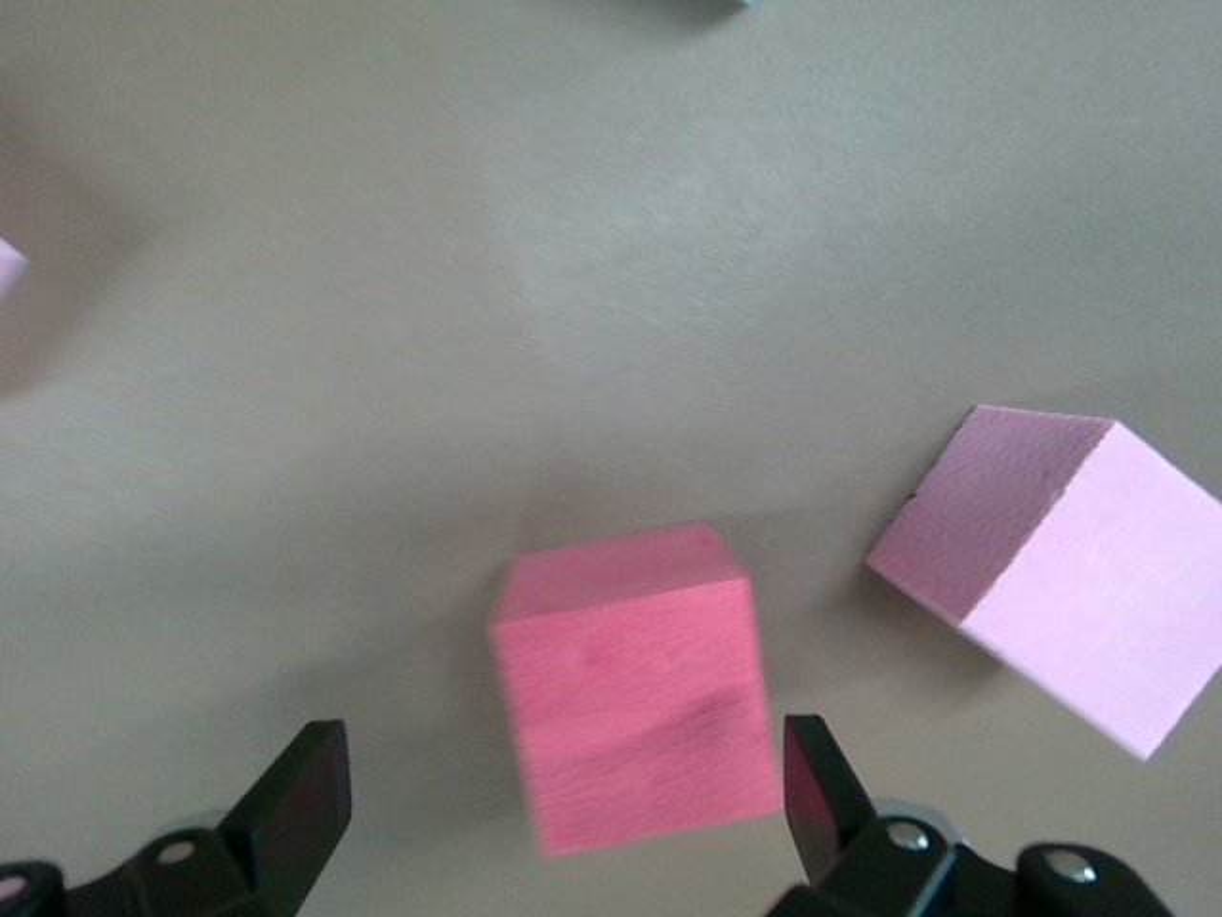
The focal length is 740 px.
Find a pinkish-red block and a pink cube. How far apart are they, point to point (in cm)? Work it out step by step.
Pinkish-red block: at (625, 640), depth: about 17.0 cm
Pink cube: at (1051, 535), depth: about 17.3 cm
Offset across the image: about 10.3 cm
Depth offset = 17.3 - 17.0 = 0.3 cm
Distance = sqrt(offset across the image^2 + depth offset^2) = sqrt(10.3^2 + 0.3^2) = 10.3 cm
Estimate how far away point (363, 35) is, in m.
0.204
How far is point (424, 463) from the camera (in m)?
0.220
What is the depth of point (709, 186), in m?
0.215
